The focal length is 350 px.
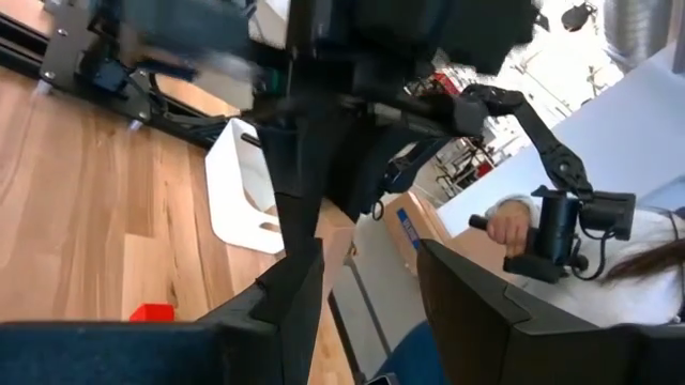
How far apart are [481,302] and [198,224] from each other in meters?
0.47

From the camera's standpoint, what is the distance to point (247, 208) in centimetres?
45.2

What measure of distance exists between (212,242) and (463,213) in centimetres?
367.4

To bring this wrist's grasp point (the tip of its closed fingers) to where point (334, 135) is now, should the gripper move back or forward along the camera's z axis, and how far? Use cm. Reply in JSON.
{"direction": "forward", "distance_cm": 5.6}

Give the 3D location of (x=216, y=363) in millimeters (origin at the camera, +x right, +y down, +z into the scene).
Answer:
(-13, 17, 36)

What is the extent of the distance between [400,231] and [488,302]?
3539 mm

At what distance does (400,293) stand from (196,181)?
2692mm

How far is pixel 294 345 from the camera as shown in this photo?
0.207 ft

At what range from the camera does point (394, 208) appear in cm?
365.9

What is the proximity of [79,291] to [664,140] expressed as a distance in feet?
12.87

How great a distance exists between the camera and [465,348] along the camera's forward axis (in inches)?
3.01

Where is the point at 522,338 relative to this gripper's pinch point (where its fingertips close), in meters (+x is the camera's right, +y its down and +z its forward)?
(0.020, 0.005, -0.052)

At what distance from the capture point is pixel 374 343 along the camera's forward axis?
2.20 meters

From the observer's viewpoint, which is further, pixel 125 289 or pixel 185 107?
pixel 185 107

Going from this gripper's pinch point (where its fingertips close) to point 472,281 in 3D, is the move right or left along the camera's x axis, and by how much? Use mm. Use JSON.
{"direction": "right", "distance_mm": 18}

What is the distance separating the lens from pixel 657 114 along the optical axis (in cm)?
294.9

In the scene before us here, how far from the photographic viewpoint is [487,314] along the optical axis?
2.65 inches

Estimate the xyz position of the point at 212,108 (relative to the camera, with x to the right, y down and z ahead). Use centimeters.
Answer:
(-25.7, -17.0, 67.2)

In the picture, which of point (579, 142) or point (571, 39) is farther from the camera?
point (571, 39)

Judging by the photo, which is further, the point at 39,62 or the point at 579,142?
the point at 579,142

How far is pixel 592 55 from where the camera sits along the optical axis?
3.50 m

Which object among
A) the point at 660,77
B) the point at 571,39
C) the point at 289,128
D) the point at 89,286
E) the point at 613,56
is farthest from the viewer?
the point at 571,39

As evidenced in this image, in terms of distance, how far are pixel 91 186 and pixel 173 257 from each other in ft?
0.39

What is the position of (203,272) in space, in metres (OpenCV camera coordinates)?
(-0.176, 0.095, 0.432)

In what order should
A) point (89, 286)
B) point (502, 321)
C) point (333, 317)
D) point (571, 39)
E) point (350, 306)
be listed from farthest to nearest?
point (571, 39), point (350, 306), point (333, 317), point (89, 286), point (502, 321)

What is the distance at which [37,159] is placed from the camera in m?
0.36

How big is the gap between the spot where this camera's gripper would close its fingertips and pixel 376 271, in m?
2.86
